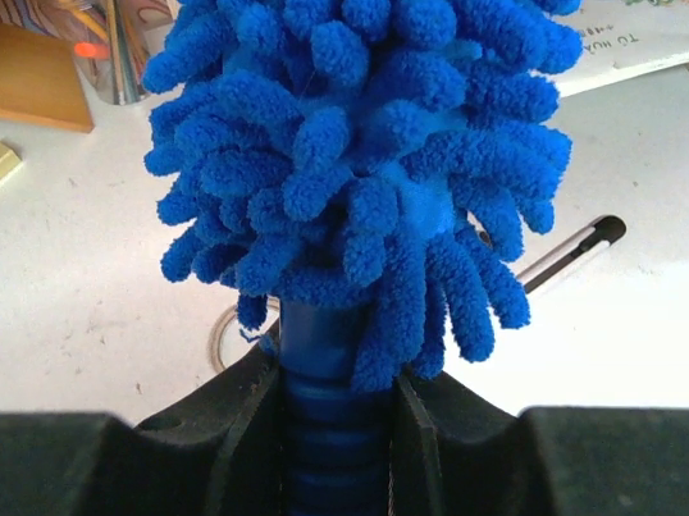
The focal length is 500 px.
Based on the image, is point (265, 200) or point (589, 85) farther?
point (589, 85)

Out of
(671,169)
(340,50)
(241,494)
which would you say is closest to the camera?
(241,494)

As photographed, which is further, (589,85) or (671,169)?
(671,169)

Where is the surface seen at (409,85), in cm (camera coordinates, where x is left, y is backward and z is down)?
(-1.1, -8.5, -2.9)

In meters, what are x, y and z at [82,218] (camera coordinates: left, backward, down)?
(0.287, -0.548, -0.043)

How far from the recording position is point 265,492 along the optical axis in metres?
0.084

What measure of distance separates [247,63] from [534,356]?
17.84 inches

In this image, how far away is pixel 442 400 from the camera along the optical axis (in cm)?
8.6

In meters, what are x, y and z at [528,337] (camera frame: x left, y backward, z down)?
(-0.179, -0.487, 0.077)

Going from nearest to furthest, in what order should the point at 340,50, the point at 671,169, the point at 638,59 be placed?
the point at 340,50
the point at 638,59
the point at 671,169

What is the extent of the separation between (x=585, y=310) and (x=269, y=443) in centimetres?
48.2

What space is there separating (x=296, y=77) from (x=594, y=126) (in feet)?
1.974

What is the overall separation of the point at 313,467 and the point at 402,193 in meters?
0.059

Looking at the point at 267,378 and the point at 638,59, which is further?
the point at 638,59

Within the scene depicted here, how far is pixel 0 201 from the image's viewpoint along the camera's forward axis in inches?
21.92

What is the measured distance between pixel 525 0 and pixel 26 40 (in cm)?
67.6

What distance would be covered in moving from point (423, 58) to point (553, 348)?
1.496 ft

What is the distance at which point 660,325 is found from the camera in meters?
0.491

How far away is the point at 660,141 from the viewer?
0.586m

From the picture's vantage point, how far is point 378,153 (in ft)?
0.288

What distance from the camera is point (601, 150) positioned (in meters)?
0.581

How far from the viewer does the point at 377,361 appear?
100 mm

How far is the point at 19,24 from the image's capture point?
0.589m
